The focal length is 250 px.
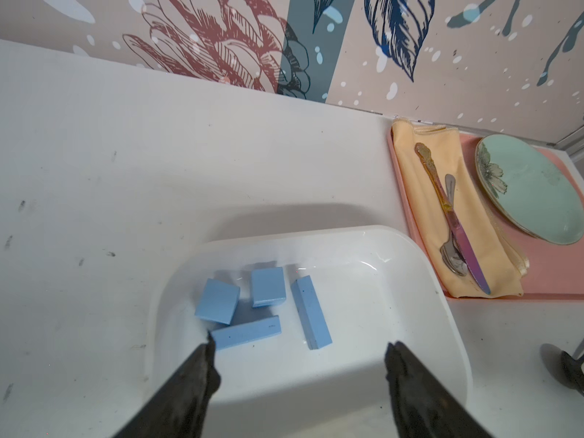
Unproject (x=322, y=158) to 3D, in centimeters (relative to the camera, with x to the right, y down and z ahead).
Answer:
(4.4, -8.2, 35.2)

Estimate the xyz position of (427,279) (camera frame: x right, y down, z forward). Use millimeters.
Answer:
(132, 54, 236)

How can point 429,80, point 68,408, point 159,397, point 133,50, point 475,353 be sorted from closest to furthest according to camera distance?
1. point 159,397
2. point 68,408
3. point 475,353
4. point 133,50
5. point 429,80

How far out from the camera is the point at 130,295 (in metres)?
0.233

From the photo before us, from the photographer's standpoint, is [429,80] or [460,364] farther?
[429,80]

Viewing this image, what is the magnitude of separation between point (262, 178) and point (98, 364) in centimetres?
22.8

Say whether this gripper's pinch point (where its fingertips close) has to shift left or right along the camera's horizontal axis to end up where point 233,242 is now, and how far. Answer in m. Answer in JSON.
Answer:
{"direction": "left", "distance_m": 0.052}

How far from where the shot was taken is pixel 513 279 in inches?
11.90

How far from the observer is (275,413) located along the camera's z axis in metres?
0.217

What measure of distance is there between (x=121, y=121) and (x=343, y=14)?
1.047 ft

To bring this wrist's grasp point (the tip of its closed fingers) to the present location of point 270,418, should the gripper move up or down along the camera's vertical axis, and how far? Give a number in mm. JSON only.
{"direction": "down", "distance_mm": 111}

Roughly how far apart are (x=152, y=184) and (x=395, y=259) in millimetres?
282

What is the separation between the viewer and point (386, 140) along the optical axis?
397mm

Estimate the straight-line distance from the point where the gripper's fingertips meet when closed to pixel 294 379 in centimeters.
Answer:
16.1

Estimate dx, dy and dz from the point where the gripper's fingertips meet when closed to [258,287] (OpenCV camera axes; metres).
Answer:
(-0.033, 0.010, 0.132)

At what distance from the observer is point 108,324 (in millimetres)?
220

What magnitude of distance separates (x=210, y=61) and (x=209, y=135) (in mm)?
130

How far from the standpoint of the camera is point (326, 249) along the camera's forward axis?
0.833 ft

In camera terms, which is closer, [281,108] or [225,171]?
[225,171]

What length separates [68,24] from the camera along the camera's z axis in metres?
0.327

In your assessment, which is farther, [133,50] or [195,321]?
[133,50]

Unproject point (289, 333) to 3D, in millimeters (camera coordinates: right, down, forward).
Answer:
(-2, 106, 245)

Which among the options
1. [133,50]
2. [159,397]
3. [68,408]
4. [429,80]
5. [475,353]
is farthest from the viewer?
[429,80]

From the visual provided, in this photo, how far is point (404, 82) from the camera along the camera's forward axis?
0.413 meters

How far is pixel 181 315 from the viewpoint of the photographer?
23.0 cm

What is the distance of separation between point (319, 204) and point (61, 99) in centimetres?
33.7
